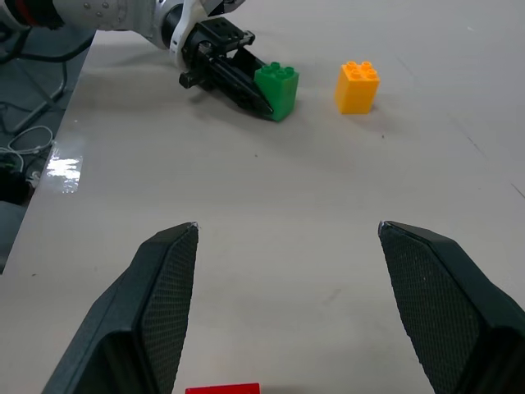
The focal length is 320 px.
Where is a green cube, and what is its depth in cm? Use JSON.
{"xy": [277, 82], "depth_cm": 28.5}
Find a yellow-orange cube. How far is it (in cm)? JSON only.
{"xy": [358, 84], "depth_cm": 30.4}
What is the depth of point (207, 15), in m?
0.318
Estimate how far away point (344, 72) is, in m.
0.313
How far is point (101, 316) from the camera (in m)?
0.061
